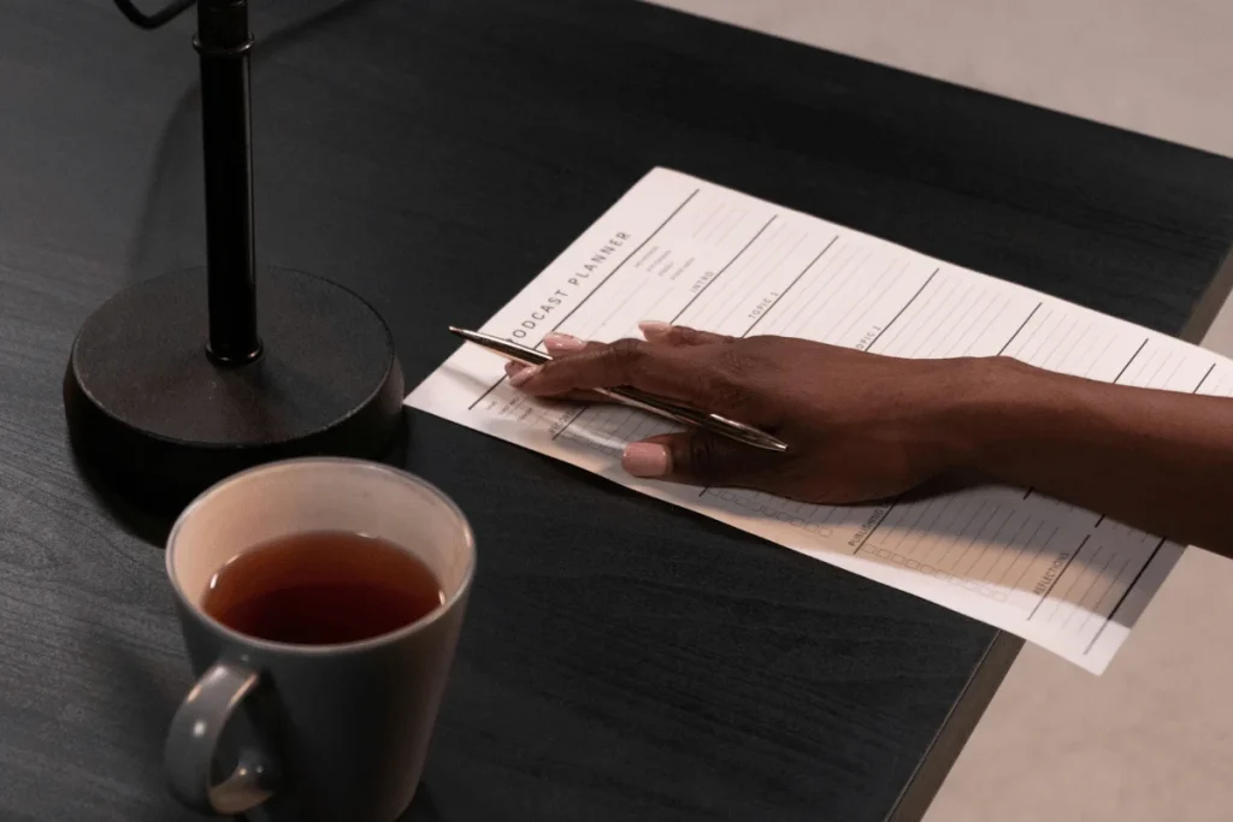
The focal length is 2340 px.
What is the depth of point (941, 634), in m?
0.834
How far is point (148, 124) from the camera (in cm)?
105.4
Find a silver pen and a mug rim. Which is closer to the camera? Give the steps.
Silver pen: pixel (637, 397), depth ~ 91.7 cm
Mug rim: pixel (331, 646), depth ~ 68.8 cm
Comparison: 68.8 < 91.7
Answer: mug rim
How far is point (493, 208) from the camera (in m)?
1.028
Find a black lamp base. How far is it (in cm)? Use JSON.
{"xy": [226, 407], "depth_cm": 84.5}
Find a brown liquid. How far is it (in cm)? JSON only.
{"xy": [323, 587], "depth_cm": 74.6}
